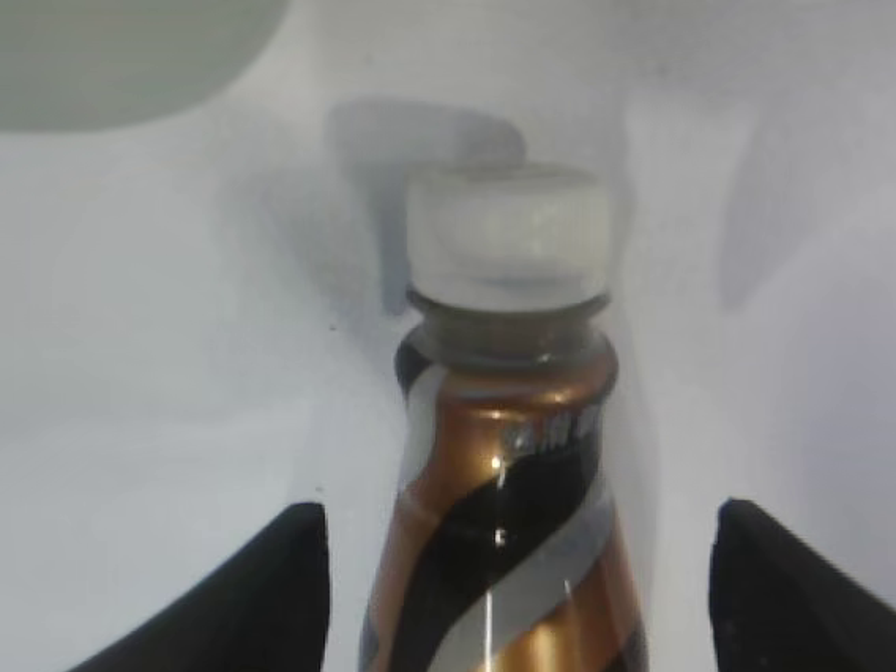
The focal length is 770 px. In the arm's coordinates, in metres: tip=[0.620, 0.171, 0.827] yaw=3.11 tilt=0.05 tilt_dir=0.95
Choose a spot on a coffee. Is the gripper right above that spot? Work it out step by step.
Coffee: pixel (505, 598)
Where the gripper would land: (520, 557)
Offset right in the image ≈ -0.002 m
Offset up in the image ≈ -0.005 m
Image right, in the arm's axes = (cos(yaw), sin(yaw)) = (cos(3.11), sin(3.11)) = (-1.000, 0.032)
Image up, in the arm's axes = (-sin(yaw), cos(yaw)) = (-0.032, -1.000)
Move = offset right × image right + offset up × image up = -0.002 × (-1.000, 0.032) + (-0.005) × (-0.032, -1.000) = (0.002, 0.005) m
New position = tip + move = (0.620, 0.171) + (0.002, 0.005) = (0.622, 0.176) m
Length of the move = √(0.002² + 0.005²) = 0.005 m
Lined up (within 0.02 m)? 0.005 < 0.02, so yes
